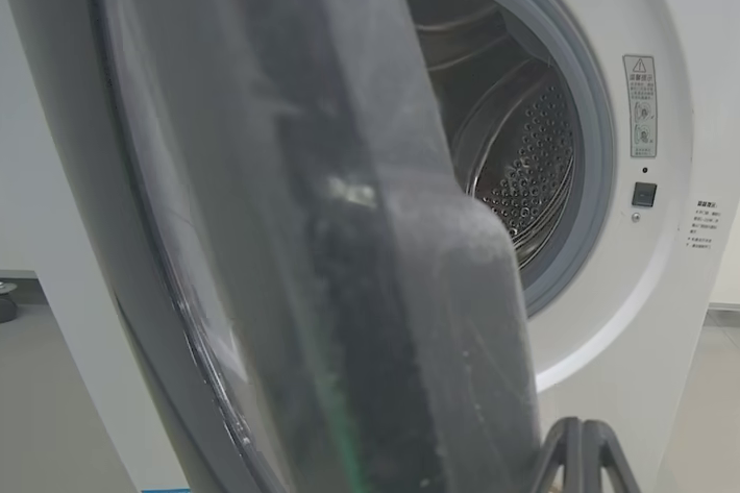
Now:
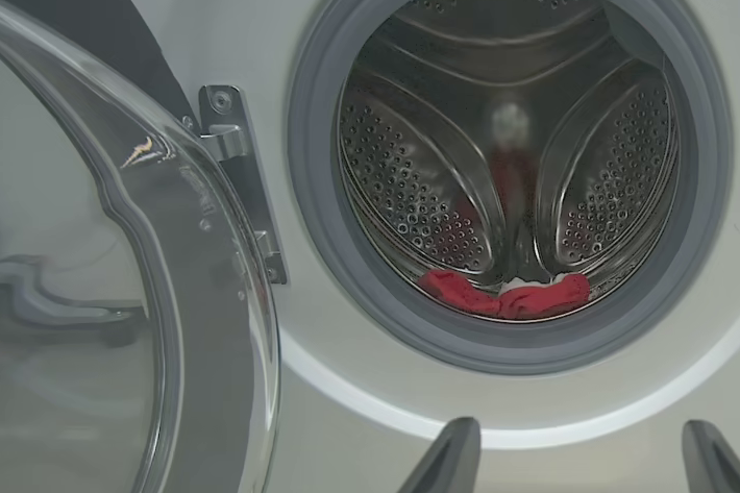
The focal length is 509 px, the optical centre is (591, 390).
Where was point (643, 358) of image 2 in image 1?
[542, 333]
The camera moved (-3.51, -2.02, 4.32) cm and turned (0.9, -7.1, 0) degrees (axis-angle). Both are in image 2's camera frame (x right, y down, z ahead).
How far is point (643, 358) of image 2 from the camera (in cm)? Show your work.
Same point in image 1: (542, 333)
Lens distortion: small
With the camera's turn undone = (542, 333) rotated by (-0.9, 7.1, 0) degrees = (605, 341)
Parallax in x = 605 - 643 = -38 px
Pixels from centre = 605 - 591 = 14 px
Depth = (focal length * move right - pixels from centre * move ahead) / parallax = (509 * (-3.51) - 14 * 4.32) / (-38) = (-1786.59 - 60.48) / (-38) = -1847.07 / (-38) = 48.6 cm
